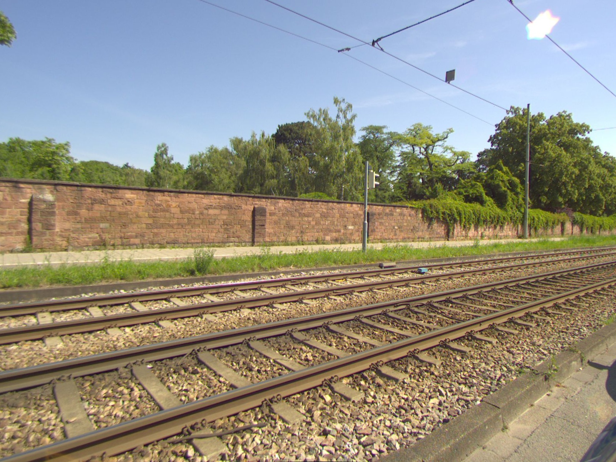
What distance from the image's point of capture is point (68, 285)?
703 centimetres

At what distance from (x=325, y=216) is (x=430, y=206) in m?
8.49

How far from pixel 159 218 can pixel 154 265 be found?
5.28 m

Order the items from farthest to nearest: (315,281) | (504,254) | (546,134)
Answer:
(546,134) > (504,254) > (315,281)

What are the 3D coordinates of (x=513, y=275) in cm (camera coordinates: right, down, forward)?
(598, 125, 1095)

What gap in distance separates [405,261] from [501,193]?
22445 millimetres

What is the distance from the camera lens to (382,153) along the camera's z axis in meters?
71.6

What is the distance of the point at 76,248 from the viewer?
12086 millimetres

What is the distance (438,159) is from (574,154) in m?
21.0

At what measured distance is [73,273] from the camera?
7318mm

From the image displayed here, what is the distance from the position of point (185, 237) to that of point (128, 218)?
204cm

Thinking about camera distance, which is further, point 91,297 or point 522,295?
point 522,295

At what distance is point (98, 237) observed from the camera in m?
12.5

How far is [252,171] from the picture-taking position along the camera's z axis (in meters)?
51.1

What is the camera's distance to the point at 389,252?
13.1 m

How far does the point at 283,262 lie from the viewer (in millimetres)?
10237

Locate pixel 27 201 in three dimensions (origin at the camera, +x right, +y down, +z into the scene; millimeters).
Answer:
(-8135, -816, 11355)

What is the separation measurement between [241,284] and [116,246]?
22.3ft

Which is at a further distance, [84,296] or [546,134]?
[546,134]

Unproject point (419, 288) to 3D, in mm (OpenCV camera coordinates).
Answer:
(2541, 1270, 8614)

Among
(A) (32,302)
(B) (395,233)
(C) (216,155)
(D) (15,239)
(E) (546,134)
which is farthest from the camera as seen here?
(C) (216,155)

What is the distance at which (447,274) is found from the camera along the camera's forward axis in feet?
34.0

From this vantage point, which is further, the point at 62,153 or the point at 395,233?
the point at 62,153
